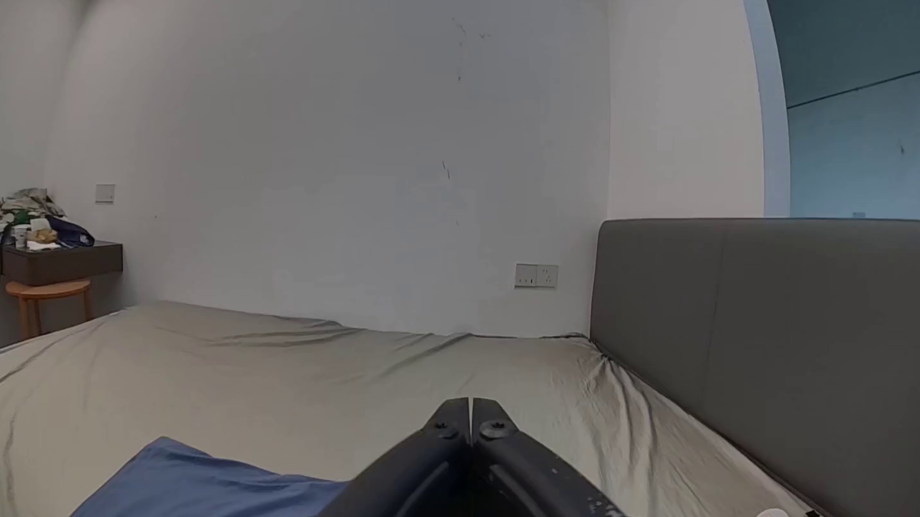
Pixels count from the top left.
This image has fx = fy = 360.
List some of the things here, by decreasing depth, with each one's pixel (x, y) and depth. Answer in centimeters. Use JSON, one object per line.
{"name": "white wall socket", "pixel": [547, 275], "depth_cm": 147.0}
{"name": "white wall socket", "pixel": [526, 274], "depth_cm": 146.1}

